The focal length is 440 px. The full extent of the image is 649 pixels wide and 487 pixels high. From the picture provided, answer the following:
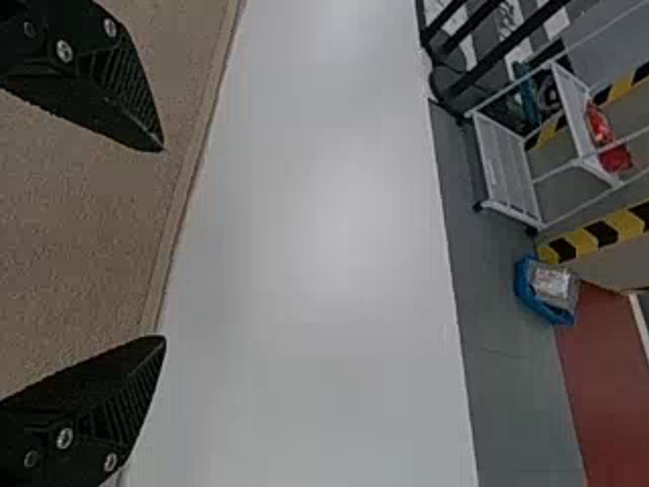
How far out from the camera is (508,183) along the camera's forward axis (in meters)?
2.123

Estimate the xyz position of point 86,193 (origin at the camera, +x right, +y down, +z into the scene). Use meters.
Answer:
(-0.147, -0.031, 0.272)

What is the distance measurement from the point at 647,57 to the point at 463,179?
99.0cm

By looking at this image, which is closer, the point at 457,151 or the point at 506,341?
the point at 506,341

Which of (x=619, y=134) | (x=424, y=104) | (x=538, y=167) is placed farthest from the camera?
(x=538, y=167)

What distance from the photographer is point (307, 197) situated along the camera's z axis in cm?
38.6

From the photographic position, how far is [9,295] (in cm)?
23.1

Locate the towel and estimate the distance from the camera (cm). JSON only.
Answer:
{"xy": [65, 224], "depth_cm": 26.0}

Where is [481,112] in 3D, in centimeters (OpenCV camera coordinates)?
(84.8, -70.7, 235.4)

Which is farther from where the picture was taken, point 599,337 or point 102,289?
point 599,337

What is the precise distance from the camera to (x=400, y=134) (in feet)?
1.632

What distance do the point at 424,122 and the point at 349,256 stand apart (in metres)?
0.238

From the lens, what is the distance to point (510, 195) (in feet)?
6.843

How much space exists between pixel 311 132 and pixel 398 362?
8.84 inches

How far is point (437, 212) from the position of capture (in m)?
0.476

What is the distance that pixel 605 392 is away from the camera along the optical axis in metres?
2.046

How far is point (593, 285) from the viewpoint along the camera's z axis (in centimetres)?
239.0

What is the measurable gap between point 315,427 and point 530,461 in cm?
164.9
